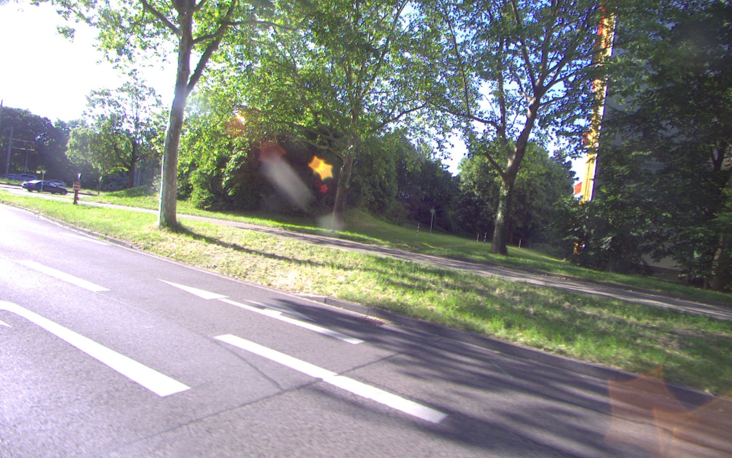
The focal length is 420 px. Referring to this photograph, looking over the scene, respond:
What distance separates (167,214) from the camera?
1522 cm

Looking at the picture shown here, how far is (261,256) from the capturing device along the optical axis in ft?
41.0

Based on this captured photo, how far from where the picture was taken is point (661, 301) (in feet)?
37.1

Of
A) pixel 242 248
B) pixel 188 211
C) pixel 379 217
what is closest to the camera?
pixel 242 248

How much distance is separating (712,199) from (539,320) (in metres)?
11.7

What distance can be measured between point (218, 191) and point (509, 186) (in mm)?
19437

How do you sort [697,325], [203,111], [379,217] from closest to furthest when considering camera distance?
1. [697,325]
2. [203,111]
3. [379,217]

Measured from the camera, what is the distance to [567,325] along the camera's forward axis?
290 inches

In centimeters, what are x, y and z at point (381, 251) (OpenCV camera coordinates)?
(60, 83, 1599)

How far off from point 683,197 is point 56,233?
21199 mm

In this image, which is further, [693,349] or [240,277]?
[240,277]

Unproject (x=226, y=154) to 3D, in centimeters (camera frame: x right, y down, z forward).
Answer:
(-938, -480, 2850)

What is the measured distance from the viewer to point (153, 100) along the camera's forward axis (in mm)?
43841

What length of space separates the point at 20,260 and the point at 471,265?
12605 millimetres

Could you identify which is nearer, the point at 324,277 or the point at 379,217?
the point at 324,277

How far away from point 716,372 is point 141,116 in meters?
50.5

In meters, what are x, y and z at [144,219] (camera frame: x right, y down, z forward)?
(-9.77, -0.40, 18.79)

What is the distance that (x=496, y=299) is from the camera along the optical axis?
8.59 metres

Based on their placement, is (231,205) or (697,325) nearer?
(697,325)

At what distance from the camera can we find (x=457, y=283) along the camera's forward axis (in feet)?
33.9

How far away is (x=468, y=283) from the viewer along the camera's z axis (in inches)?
398

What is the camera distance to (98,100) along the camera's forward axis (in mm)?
43463

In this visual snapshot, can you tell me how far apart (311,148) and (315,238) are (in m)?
12.6
